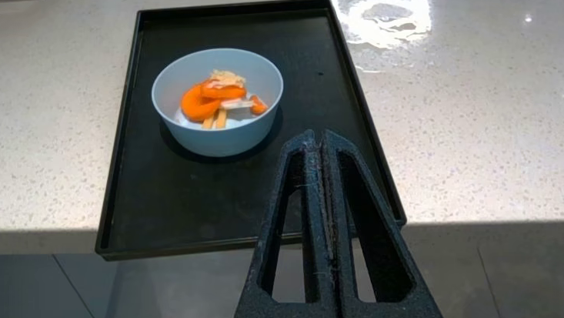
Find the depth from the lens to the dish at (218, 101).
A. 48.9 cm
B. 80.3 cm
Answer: A.
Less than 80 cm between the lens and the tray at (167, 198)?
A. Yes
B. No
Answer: A.
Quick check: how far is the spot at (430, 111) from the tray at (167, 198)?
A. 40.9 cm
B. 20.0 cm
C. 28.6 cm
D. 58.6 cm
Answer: C.
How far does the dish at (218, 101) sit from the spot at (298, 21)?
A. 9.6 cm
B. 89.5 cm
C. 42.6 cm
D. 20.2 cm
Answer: D.
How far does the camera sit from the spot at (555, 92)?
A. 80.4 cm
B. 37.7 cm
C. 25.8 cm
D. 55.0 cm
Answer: D.
